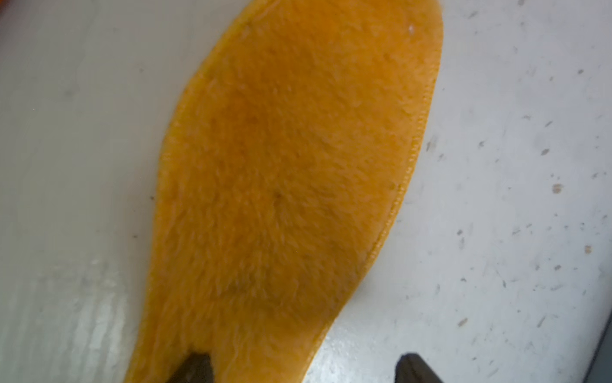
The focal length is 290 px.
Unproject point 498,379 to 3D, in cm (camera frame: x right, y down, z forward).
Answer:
(9.7, 8.9, 14.2)

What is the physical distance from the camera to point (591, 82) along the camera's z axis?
13.7cm

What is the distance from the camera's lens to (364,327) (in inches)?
4.49

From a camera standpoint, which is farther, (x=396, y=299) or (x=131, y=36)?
(x=396, y=299)

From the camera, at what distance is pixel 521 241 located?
0.135 m

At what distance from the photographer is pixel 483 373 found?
138 mm

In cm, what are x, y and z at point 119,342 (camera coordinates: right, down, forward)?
(-5.7, 4.3, 8.7)

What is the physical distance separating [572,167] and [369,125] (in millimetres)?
115

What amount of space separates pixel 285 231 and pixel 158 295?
4.1 cm

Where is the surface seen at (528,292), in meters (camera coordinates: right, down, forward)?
(0.110, 0.047, 0.141)

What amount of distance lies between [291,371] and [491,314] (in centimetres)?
10.0

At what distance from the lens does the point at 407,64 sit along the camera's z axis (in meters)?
0.101

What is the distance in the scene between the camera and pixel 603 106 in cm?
14.2

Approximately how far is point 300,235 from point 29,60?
8.4cm

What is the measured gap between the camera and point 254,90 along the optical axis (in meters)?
0.088

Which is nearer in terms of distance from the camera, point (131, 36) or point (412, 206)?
point (131, 36)

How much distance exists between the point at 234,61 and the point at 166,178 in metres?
0.037

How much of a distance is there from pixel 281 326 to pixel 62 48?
9.6cm

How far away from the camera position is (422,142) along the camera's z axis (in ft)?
0.365

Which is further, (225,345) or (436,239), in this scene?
(436,239)

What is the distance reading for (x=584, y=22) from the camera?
13.1cm
